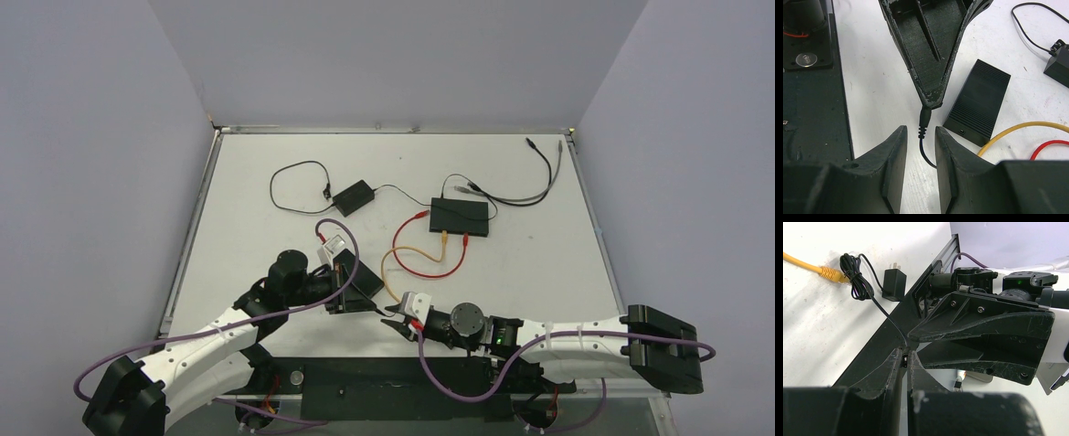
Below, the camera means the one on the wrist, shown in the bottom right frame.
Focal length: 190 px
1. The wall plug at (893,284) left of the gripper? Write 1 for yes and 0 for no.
1
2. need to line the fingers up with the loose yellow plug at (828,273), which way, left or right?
Left.
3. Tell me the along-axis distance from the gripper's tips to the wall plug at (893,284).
17.9 centimeters.
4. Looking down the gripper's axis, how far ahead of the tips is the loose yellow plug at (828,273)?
11.2 centimeters.
